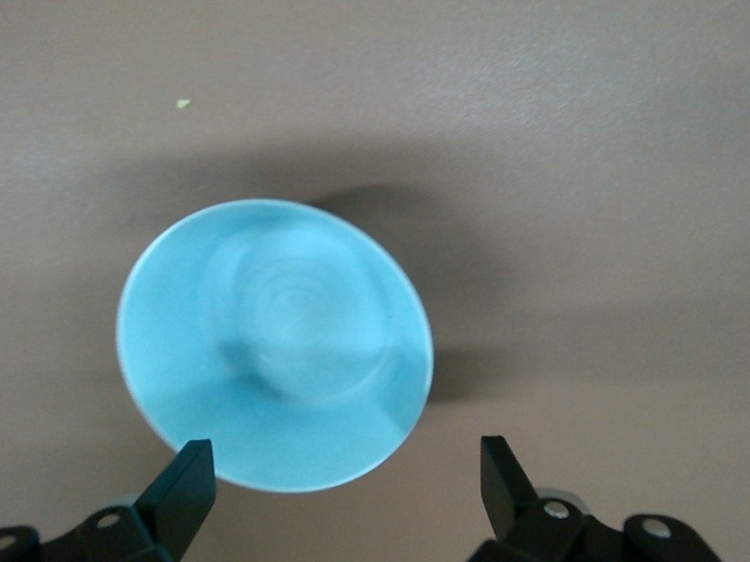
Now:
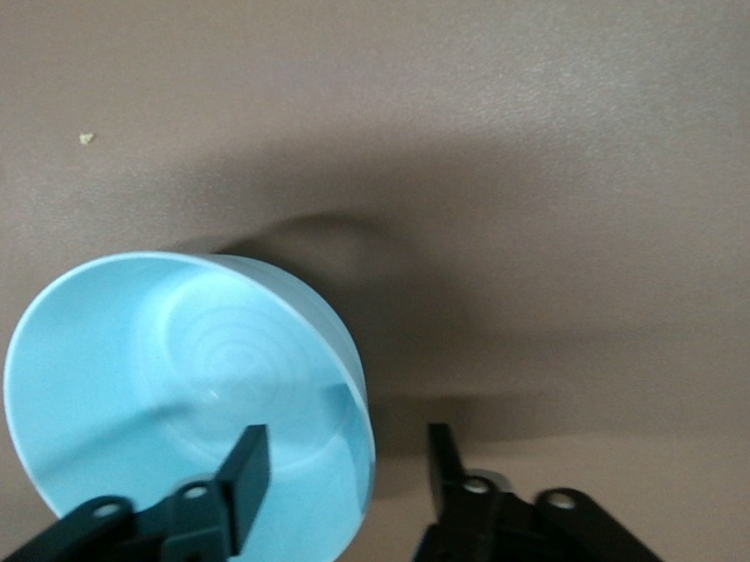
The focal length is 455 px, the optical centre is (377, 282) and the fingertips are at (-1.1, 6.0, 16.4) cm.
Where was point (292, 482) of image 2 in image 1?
[335, 410]
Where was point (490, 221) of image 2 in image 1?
[518, 201]
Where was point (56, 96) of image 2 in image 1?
[161, 65]
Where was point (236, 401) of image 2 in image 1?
[290, 339]
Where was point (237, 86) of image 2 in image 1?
[324, 73]
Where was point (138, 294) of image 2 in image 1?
[219, 242]
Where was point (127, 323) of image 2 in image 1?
[203, 267]
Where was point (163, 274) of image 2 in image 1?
[244, 225]
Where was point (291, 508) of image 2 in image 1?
[335, 430]
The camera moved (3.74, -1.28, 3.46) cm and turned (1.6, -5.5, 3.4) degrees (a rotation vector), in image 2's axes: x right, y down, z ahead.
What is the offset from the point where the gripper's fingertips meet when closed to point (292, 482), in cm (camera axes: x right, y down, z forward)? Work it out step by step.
Same point in image 1: (335, 410)
Lens distortion: small
Without the rotation = (335, 410) rotated by (-1.6, 5.5, -3.4) degrees = (387, 424)
Parallax in x = 387 - 292 = 95 px
Pixels from centre = 387 - 377 = 10 px
Depth = (focal length · move right - pixels from centre · move ahead) / parallax = (455 · 3.74 - 10 · 3.46) / 95 = (1701.7 - 34.6) / 95 = 1667.1 / 95 = 17.5 cm
Right of the camera = (x - centre x) · depth / focal length = (292 - 377) · 17.5 / 455 = -3.3 cm
Down from the camera = (y - centre y) · depth / focal length = (482 - 282) · 17.5 / 455 = 7.7 cm
From the fingertips = (right, down, depth) - fingertips = (-3.3, 7.7, 17.5) - (-1.1, 6.0, 16.4) = (-2.2, 1.7, 1.1) cm
Would the fingertips close on that exact spot? no
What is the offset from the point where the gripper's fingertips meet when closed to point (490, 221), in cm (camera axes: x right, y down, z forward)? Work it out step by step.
Same point in image 1: (518, 201)
Lens distortion: small
Without the rotation = (518, 201) rotated by (-1.6, 5.5, -3.4) degrees = (562, 202)
Parallax in x = 562 - 490 = 72 px
Pixels from centre = 562 - 377 = 185 px
Depth = (focal length · move right - pixels from centre · move ahead) / parallax = (455 · 3.74 - 185 · 3.46) / 72 = (1701.7 - 640.1) / 72 = 1061.6 / 72 = 14.7 cm
Right of the camera = (x - centre x) · depth / focal length = (490 - 377) · 14.7 / 455 = 3.7 cm
Down from the camera = (y - centre y) · depth / focal length = (221 - 282) · 14.7 / 455 = -2.0 cm
From the fingertips = (right, down, depth) - fingertips = (3.7, -2.0, 14.7) - (-1.1, 6.0, 16.4) = (4.8, -8.0, -1.7) cm
Would the fingertips close on that exact spot? no
